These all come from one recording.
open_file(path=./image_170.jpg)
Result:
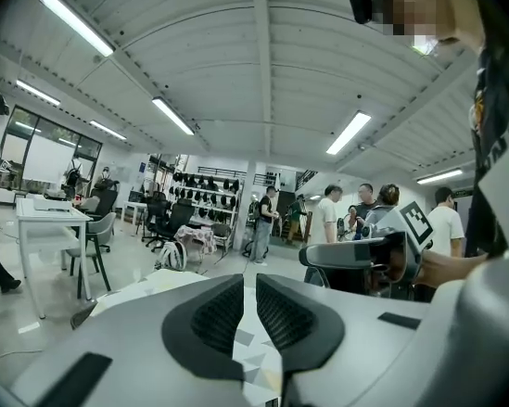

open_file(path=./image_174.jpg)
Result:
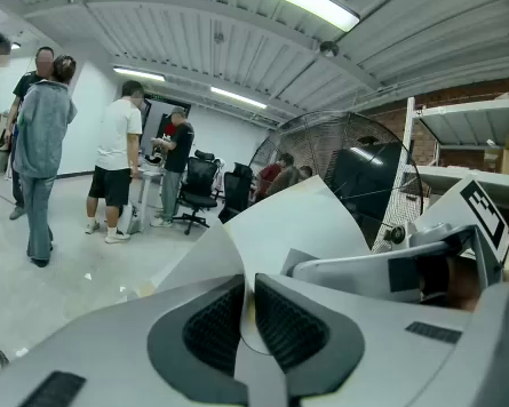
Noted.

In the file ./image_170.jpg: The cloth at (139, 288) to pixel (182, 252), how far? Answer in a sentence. Going straight from the cloth at (139, 288) to pixel (182, 252) covers 160 cm.
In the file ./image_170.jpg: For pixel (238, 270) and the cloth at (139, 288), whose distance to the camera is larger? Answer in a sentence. Of pixel (238, 270) and the cloth at (139, 288), the camera is farther from pixel (238, 270).
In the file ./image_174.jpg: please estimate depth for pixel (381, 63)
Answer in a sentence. From where the picture was taken, pixel (381, 63) is about 154 cm away.
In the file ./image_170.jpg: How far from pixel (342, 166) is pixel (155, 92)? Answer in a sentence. The 3D distance between pixel (155, 92) and pixel (342, 166) comes to 448 cm.
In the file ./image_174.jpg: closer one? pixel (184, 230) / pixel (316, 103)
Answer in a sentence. Of pixel (184, 230) and pixel (316, 103), the lower depth value goes to pixel (184, 230).
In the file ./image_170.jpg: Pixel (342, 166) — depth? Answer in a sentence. Pixel (342, 166) is at a depth of 336 cm.
